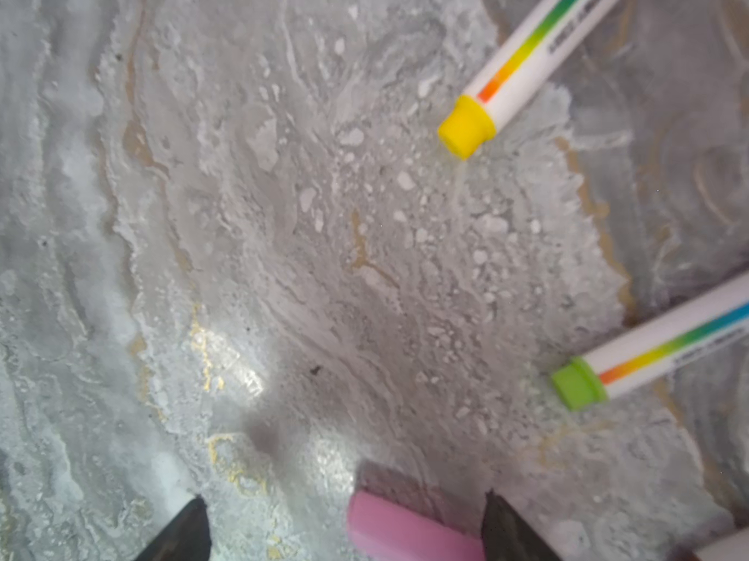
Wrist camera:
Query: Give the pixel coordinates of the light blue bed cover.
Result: Not visible.
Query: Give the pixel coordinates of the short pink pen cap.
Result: <416, 548>
